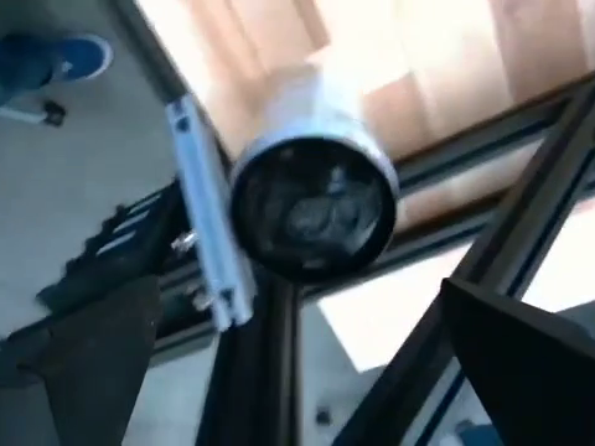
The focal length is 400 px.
Can you tell how far the surface at x=347, y=165 is from the camera? Use a full sentence.

The depth of the surface at x=347, y=165 is 0.125m.

how far apart the surface at x=8, y=170 and the surface at x=65, y=325
Use a full sentence.

Measured point to point, the surface at x=8, y=170 and the surface at x=65, y=325 are 1.435m apart.

What distance separates the surface at x=46, y=67 from the camera? Use a full sentence.

Measured from the camera, the surface at x=46, y=67 is 0.909m away.

